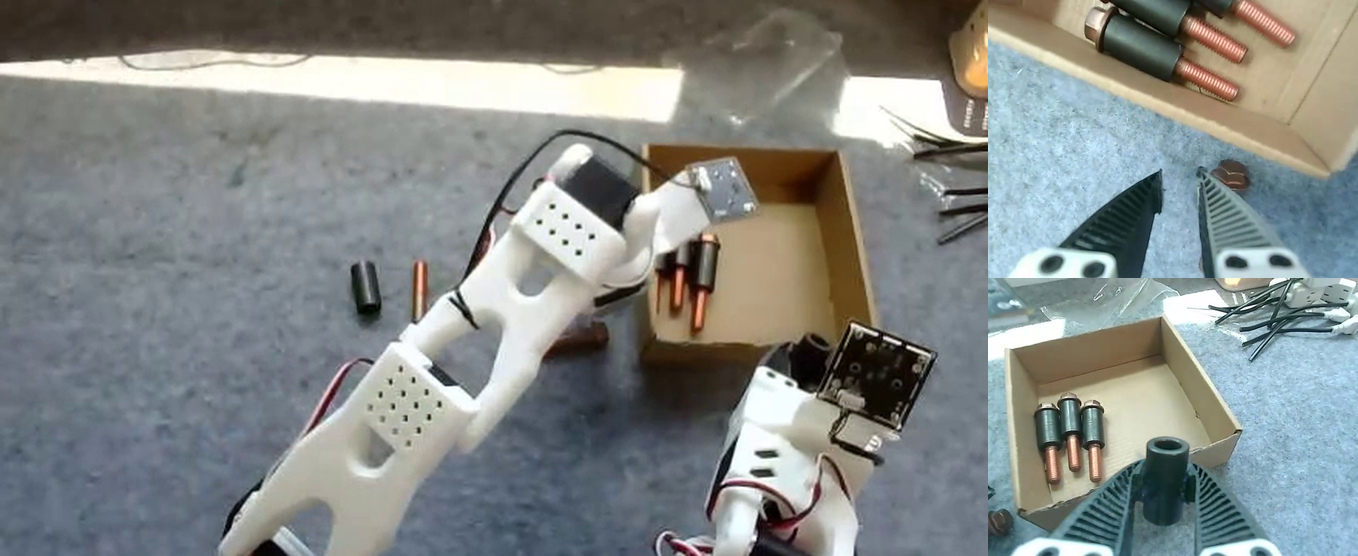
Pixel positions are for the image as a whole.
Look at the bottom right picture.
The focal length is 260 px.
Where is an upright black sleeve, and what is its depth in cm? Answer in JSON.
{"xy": [1166, 478], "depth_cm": 11.4}
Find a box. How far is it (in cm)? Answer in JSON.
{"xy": [1127, 406], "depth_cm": 25.9}
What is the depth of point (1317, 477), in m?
0.225
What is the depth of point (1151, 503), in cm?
11.9
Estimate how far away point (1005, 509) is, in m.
0.197
